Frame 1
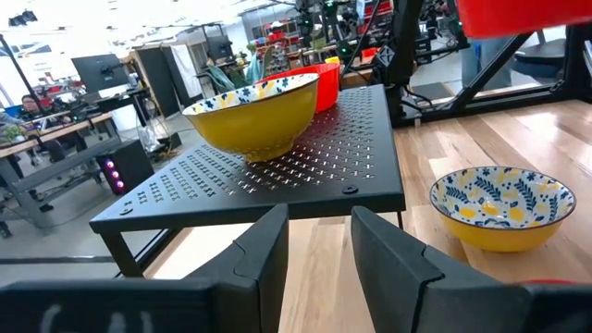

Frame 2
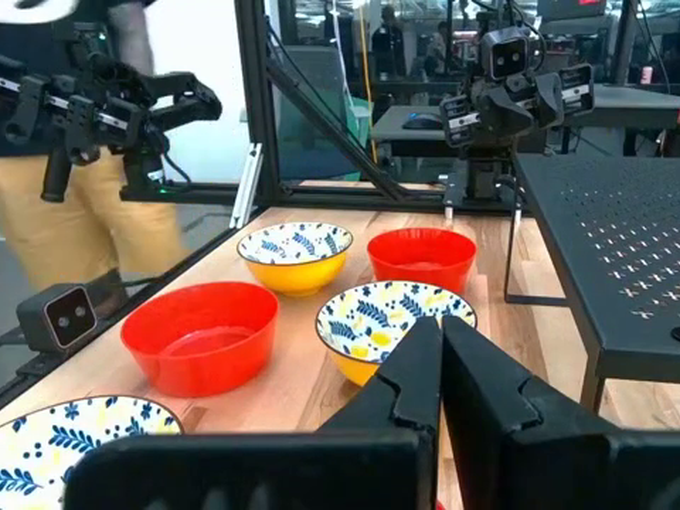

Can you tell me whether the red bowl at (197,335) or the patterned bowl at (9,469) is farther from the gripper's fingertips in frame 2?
The red bowl

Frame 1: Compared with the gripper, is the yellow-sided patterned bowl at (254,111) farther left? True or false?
True

